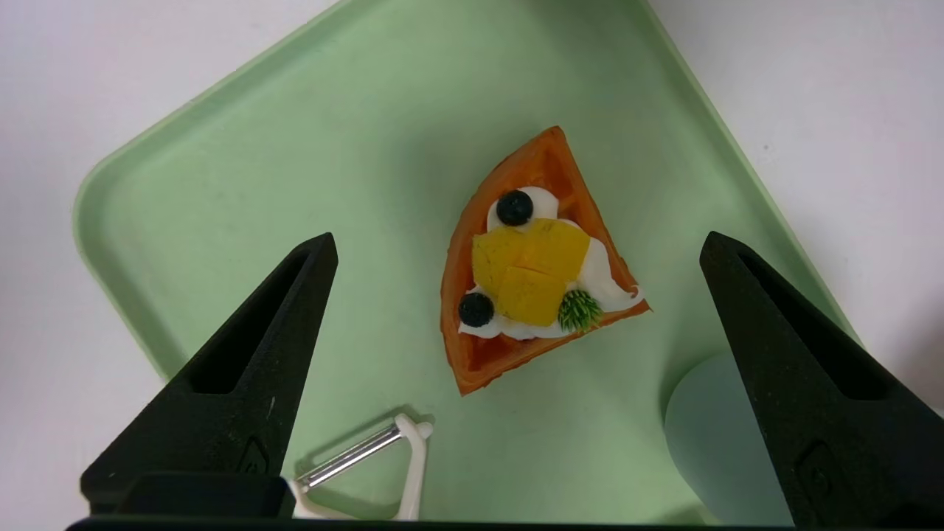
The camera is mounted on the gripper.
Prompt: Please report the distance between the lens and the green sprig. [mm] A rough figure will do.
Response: around 166mm

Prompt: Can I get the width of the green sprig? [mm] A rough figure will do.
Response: around 15mm

